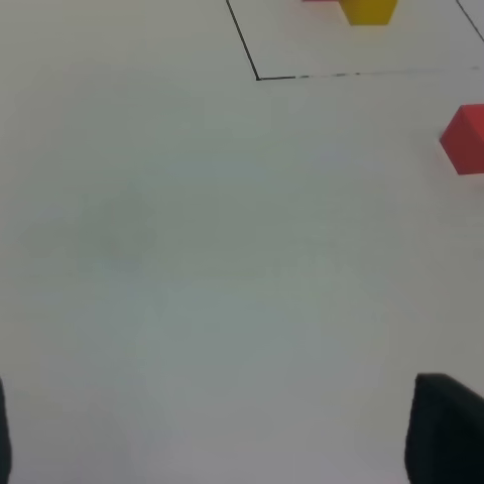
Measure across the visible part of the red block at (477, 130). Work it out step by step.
Physical size ≈ 5.3 cm
Edges: (476, 105), (480, 173)
Size in pixels = sqrt((480 - 476)^2 + (173 - 105)^2) = 68 px
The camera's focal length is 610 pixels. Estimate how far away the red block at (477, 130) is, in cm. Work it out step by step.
Distance = focal length * physical size / size in pixels = 610 * 5.3 / 68 = 47.5 cm
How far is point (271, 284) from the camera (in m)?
0.41
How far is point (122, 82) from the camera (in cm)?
51.3
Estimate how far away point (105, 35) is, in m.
0.55
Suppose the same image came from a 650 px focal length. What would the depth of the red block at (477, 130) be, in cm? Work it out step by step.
Distance = focal length * physical size / size in pixels = 650 * 5.3 / 68 = 50.7 cm
